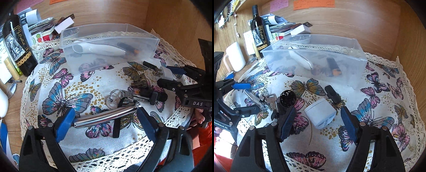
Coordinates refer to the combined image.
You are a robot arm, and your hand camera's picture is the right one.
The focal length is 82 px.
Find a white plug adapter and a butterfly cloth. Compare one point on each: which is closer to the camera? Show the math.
White plug adapter: at (320, 114), depth ≈ 9.9 cm
Butterfly cloth: at (379, 106), depth ≈ 13.8 cm
Comparison: 9.9 < 13.8
Closer: white plug adapter
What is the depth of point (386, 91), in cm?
16.2
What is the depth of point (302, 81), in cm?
18.8
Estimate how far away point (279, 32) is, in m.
0.275
